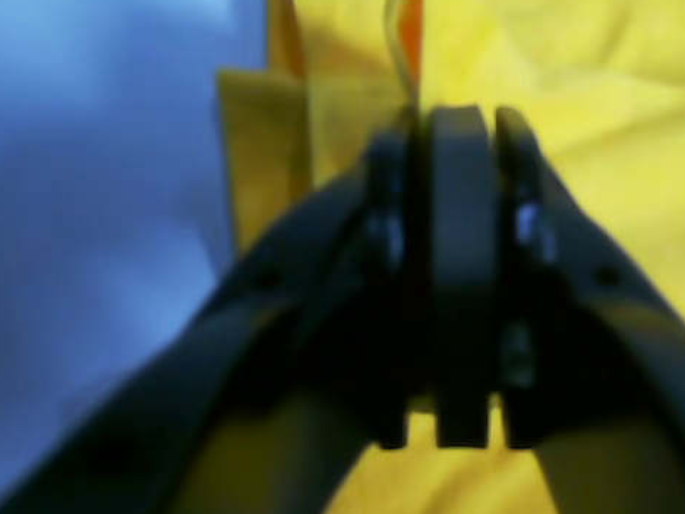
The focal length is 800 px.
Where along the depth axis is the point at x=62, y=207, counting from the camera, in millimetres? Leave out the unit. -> 215
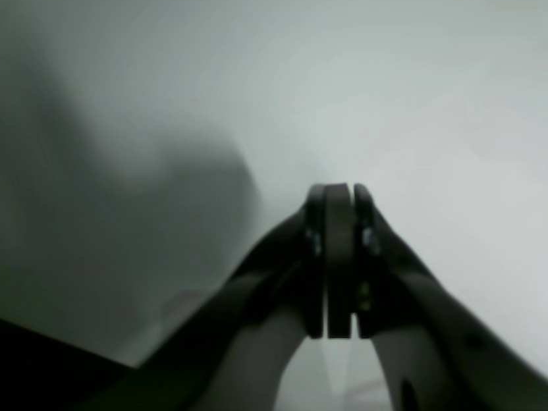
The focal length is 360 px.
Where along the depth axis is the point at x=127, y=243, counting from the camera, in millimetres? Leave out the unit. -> 224
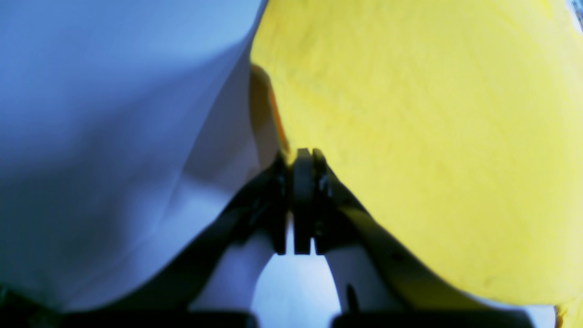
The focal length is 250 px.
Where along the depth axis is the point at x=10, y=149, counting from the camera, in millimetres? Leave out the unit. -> 136
